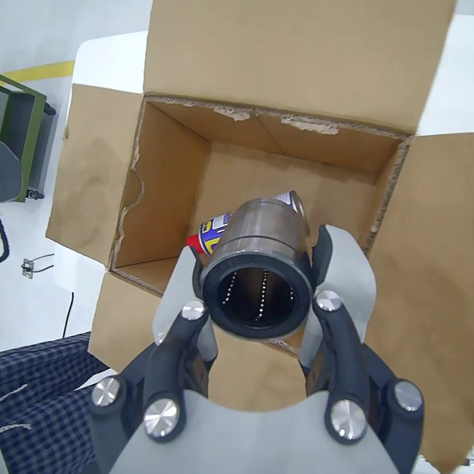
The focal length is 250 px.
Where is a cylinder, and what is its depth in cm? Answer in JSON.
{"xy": [256, 281], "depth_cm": 12.5}
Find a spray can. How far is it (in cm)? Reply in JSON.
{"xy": [210, 230], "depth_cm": 37.7}
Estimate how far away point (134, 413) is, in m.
0.072
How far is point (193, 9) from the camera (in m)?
0.246
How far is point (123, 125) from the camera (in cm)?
30.6
